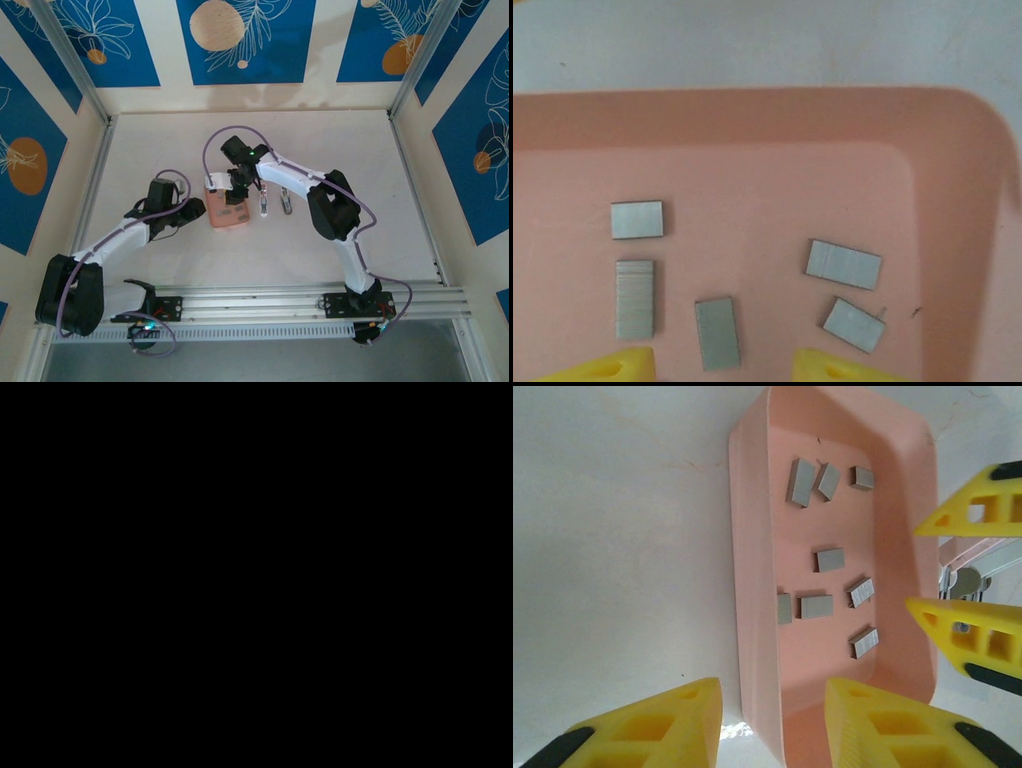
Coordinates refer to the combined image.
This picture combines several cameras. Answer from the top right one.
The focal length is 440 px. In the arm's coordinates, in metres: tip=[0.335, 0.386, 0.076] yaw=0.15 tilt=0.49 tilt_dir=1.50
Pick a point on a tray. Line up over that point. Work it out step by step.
Tray: pixel (963, 191)
Where the gripper would land: (703, 310)
Gap right in the picture: about 0.079 m
Gap up in the picture: about 0.042 m
Picture right, in the arm's axes = (cos(yaw), sin(yaw)) = (cos(0.15), sin(0.15)) = (0.989, 0.149)
Picture up, in the arm's axes = (-sin(yaw), cos(yaw)) = (-0.149, 0.989)
Move = gap right * picture right + gap up * picture up = 0.079 * (0.989, 0.149) + 0.042 * (-0.149, 0.989) = (0.072, 0.053) m
New position = tip + move = (0.335, 0.386) + (0.072, 0.053) = (0.407, 0.439) m
Distance to move = sqrt(0.072^2 + 0.053^2) = 0.089 m
Already lined up (within 0.02 m)? 0.089 >= 0.02, so no
